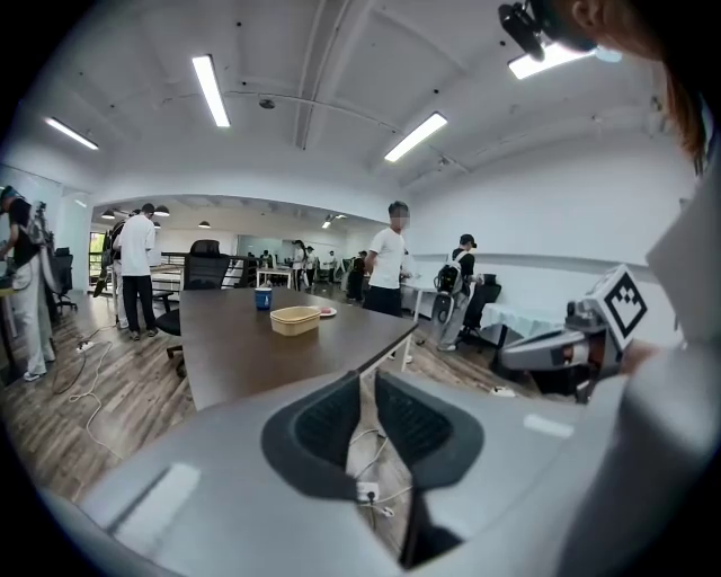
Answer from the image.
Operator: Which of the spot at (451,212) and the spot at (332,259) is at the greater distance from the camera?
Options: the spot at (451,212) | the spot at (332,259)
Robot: the spot at (332,259)
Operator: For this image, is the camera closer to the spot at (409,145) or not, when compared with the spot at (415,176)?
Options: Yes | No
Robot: Yes
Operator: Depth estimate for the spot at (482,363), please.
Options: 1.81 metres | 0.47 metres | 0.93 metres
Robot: 1.81 metres
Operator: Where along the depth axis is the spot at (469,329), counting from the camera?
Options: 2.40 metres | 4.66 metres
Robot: 2.40 metres
